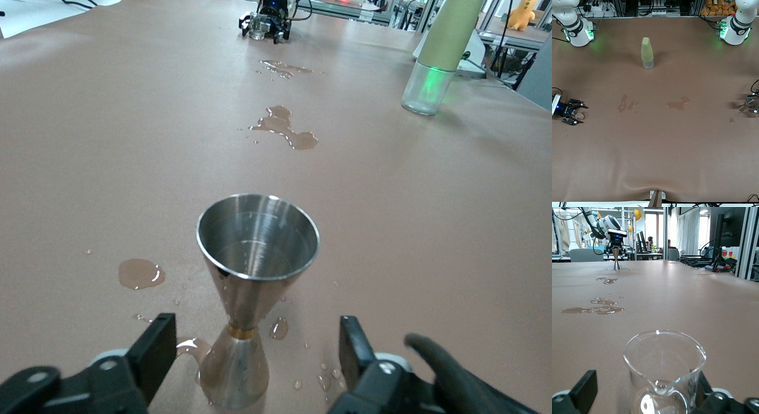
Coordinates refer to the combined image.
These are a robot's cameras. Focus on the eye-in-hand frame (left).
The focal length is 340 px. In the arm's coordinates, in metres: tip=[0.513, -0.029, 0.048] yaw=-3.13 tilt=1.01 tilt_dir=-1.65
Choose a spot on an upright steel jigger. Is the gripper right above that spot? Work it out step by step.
Upright steel jigger: at (255, 285)
Where the gripper would land: (256, 344)
Gap right in the image ≈ -0.005 m
Gap up in the image ≈ -0.014 m, ignoring height (the point only appears above the landing spot because of the viewpoint)
Image right, in the arm's axes = (cos(yaw), sin(yaw)) = (cos(-3.13), sin(-3.13)) = (-1.000, -0.012)
Image up, in the arm's axes = (-sin(yaw), cos(yaw)) = (0.012, -1.000)
Move = gap right × image right + gap up × image up = -0.005 × (-1.000, -0.012) + (-0.014) × (0.012, -1.000) = (0.005, 0.014) m
Target = tip + move = (0.513, -0.029) + (0.005, 0.014) = (0.518, -0.015) m
Distance to move = √(0.005² + 0.014²) = 0.015 m
Lined up (within 0.02 m)? 0.015 < 0.02, so yes
